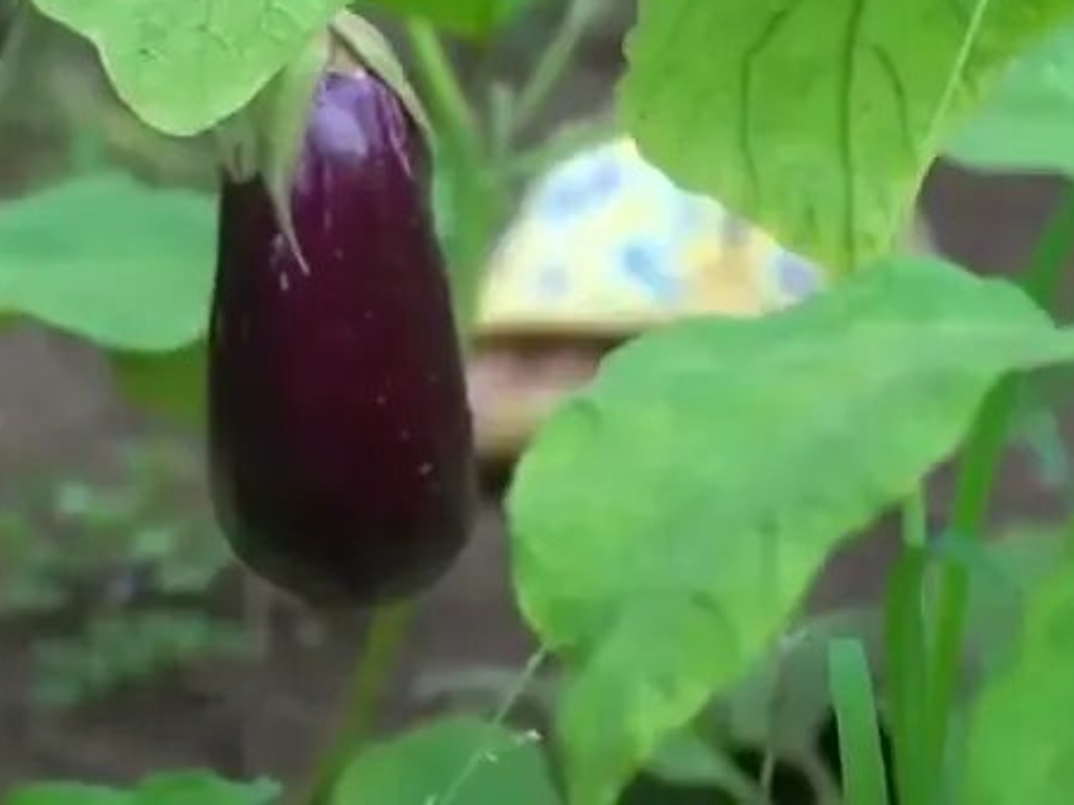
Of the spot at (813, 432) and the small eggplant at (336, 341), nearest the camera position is the spot at (813, 432).
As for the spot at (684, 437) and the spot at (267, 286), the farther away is the spot at (267, 286).
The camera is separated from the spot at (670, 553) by 712 mm.
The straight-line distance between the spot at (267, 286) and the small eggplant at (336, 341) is 16 mm.
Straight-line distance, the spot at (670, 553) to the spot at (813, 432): 29 mm.
